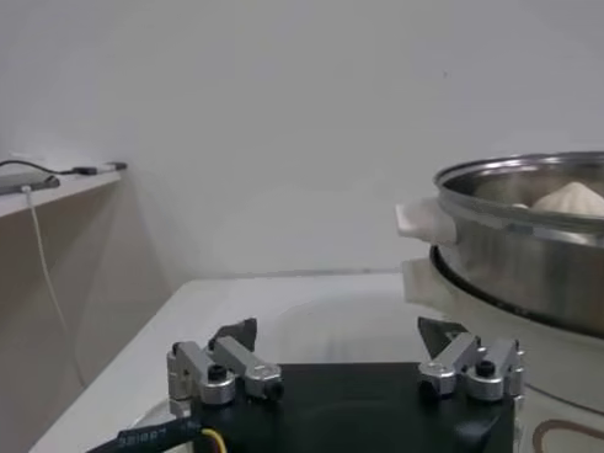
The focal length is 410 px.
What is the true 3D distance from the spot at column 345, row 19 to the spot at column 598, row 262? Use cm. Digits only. 53
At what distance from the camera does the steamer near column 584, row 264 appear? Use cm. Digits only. 22
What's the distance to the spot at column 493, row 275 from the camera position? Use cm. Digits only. 28
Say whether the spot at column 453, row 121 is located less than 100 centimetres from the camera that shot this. yes
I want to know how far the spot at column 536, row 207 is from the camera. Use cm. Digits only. 40
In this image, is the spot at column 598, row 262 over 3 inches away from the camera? yes
